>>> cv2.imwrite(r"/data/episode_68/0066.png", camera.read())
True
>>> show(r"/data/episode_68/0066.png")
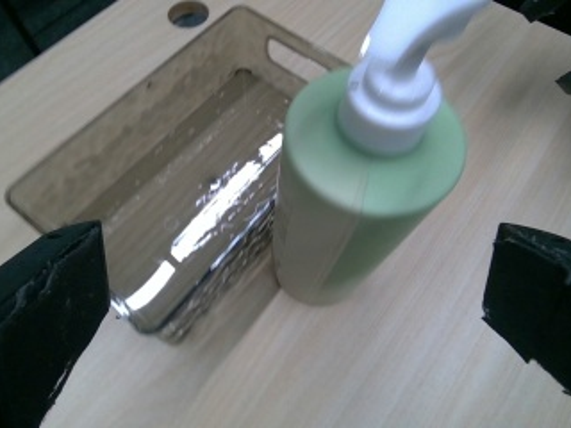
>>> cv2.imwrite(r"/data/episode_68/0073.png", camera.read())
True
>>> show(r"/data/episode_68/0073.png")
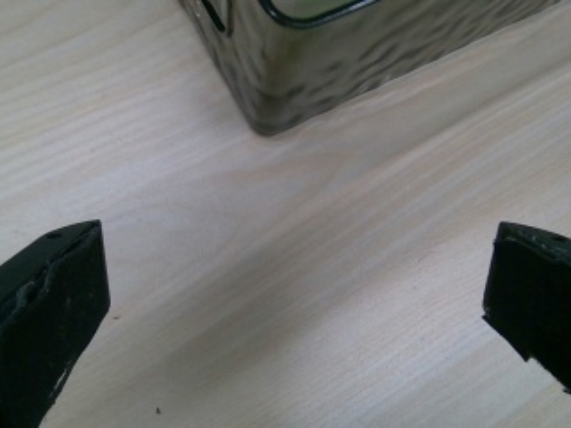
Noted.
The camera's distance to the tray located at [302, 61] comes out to 13.2 cm.
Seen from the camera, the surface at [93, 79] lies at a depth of 17.9 cm.
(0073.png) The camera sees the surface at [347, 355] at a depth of 16.4 cm.
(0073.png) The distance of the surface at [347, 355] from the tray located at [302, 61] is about 11.7 cm.
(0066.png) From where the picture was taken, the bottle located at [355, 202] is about 16.4 cm away.
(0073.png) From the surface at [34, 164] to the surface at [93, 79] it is 4.9 cm.
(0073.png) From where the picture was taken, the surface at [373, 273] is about 17.5 cm away.
